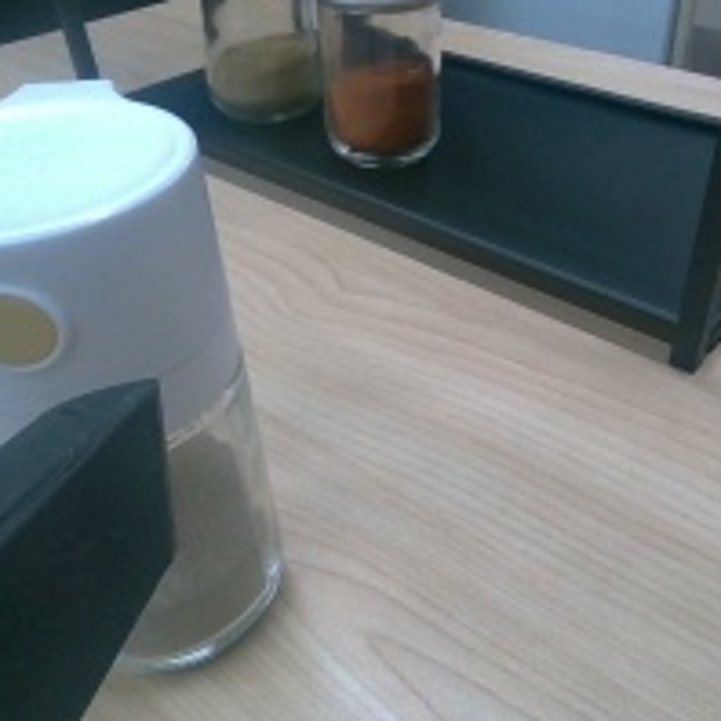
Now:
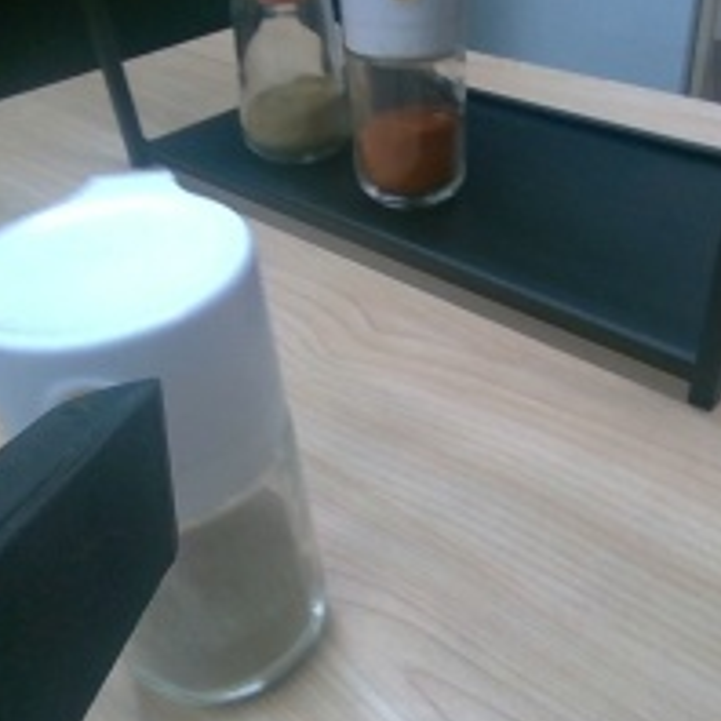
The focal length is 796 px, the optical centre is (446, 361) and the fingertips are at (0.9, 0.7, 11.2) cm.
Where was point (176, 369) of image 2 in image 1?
[104, 276]
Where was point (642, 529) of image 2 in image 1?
[622, 492]
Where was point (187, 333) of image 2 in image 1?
[117, 233]
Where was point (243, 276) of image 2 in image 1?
[184, 177]
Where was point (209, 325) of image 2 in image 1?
[143, 225]
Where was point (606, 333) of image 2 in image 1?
[586, 294]
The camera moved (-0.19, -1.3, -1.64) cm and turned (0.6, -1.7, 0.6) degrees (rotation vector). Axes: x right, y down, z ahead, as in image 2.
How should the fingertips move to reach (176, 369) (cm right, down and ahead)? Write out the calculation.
Match in image 1: (104, 276)
Lens distortion: small
With the camera's turn undone = (104, 276) rotated by (-0.6, 1.7, -0.6) degrees = (131, 289)
Disparity in y = 289 - 369 = -80 px
Pixels from centre = 289 - 361 = -72 px
Depth = (focal length * move down - pixels from centre * move ahead) / disparity = (796 * (-1.3) - (-72) * (-1.64)) / (-80) = (-1034.8 - 118.08) / (-80) = -1152.88 / (-80) = 14.4 cm
Right of the camera = (x - centre x) * depth / focal length = (176 - 446) * 14.4 / 796 = -4.9 cm
Down from the camera = (y - centre y) * depth / focal length = (369 - 361) * 14.4 / 796 = 0.1 cm
Offset = (right, down, depth) - fingertips = (-4.9, 0.1, 14.4) - (0.9, 0.7, 11.2) = (-5.8, -0.6, 3.2) cm
Is that point where the fingertips would close? no
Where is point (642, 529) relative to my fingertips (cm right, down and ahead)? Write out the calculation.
Match in image 1: (622, 492)
Lens distortion: small
With the camera's turn undone = (622, 492) rotated by (-0.6, 1.7, -0.6) degrees = (649, 500)
Disparity in y = 500 - 529 = -29 px
Pixels from centre = 500 - 361 = 139 px
Depth = (focal length * move down - pixels from centre * move ahead) / disparity = (796 * (-1.3) - 139 * (-1.64)) / (-29) = (-1034.8 - (-227.96)) / (-29) = -806.84 / (-29) = 27.8 cm
Right of the camera = (x - centre x) * depth / focal length = (642 - 446) * 27.8 / 796 = 6.8 cm
Down from the camera = (y - centre y) * depth / focal length = (529 - 361) * 27.8 / 796 = 5.9 cm
Offset = (right, down, depth) - fingertips = (6.8, 5.9, 27.8) - (0.9, 0.7, 11.2) = (5.9, 5.2, 16.6) cm
Is that point where the fingertips would close? no
